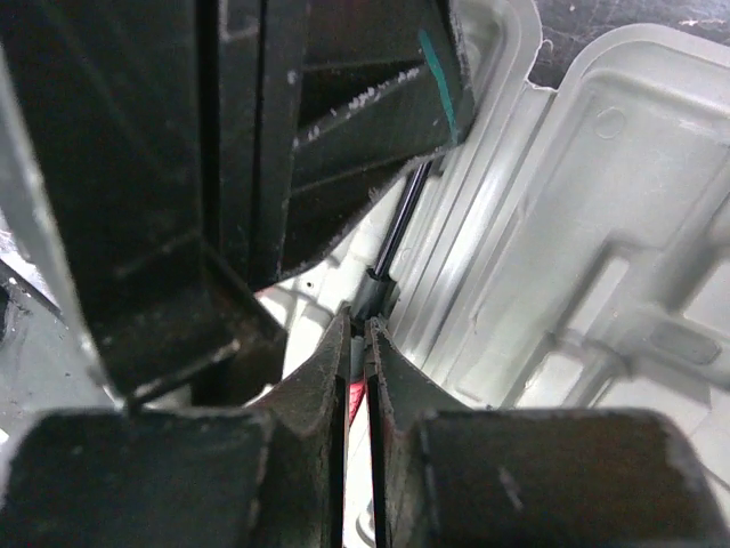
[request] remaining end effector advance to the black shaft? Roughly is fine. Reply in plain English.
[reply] It's 2 cm.
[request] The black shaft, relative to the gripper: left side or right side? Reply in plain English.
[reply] Should be right.
